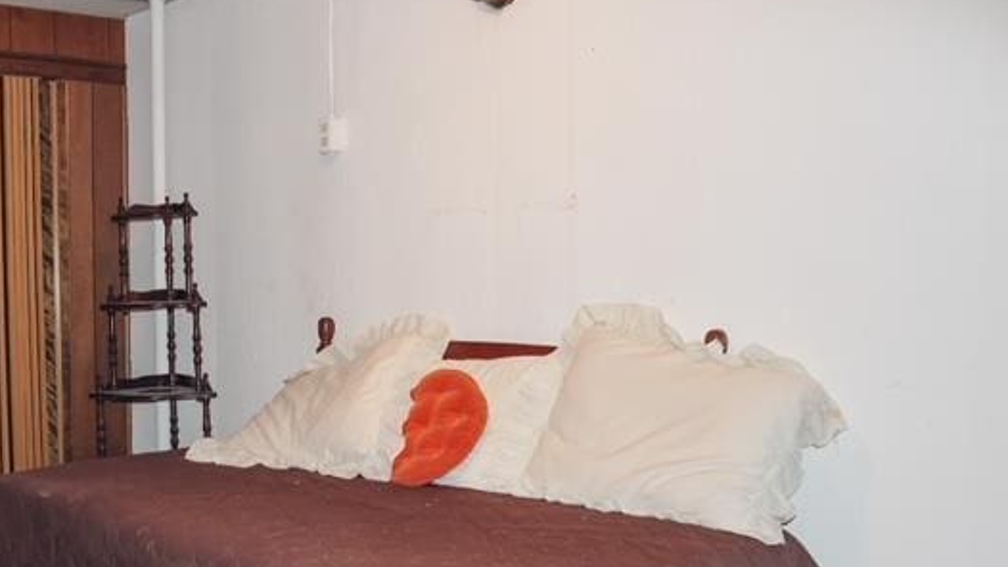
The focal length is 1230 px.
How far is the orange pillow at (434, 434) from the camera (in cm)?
302.0
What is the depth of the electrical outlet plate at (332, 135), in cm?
381.2
